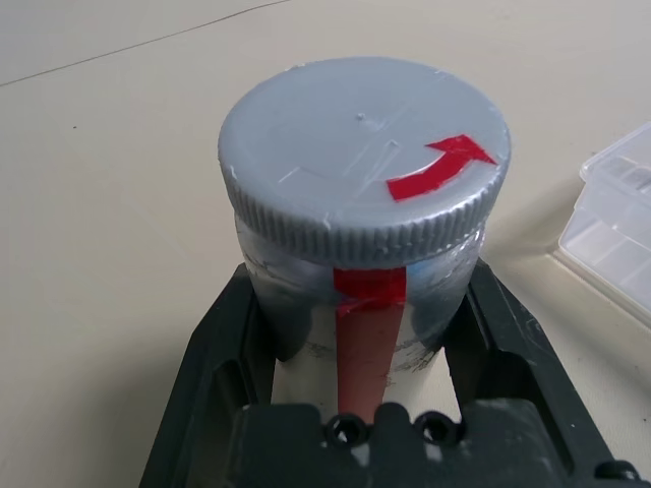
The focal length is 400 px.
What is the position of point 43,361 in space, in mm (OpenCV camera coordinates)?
(-115, 47, 162)

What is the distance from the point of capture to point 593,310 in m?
0.173

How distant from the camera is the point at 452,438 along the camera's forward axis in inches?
2.42

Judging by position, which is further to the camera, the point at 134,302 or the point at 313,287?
the point at 134,302

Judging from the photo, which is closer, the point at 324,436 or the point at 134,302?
the point at 324,436

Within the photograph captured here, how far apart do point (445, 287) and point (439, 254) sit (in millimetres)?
12

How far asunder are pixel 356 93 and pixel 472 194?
0.033 meters

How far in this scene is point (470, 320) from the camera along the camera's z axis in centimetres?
8.9

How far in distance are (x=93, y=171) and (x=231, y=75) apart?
12.7 centimetres

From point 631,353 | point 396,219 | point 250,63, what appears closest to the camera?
point 396,219

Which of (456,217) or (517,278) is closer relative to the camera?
(456,217)

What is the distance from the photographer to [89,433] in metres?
0.145

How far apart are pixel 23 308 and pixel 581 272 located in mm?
253

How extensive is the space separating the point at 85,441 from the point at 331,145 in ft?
0.475

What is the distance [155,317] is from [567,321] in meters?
0.178

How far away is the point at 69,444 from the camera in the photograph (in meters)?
0.143

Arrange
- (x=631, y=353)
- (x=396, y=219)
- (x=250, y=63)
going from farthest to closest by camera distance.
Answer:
1. (x=250, y=63)
2. (x=631, y=353)
3. (x=396, y=219)

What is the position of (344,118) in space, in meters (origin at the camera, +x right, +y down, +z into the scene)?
(0.003, -0.023, 0.073)

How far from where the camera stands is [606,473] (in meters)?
0.059

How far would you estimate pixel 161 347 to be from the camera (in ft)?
0.544

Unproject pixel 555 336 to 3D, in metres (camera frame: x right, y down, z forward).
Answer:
(0.096, 0.037, 0.167)

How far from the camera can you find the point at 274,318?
9.1cm

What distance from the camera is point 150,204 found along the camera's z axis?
21.8 centimetres
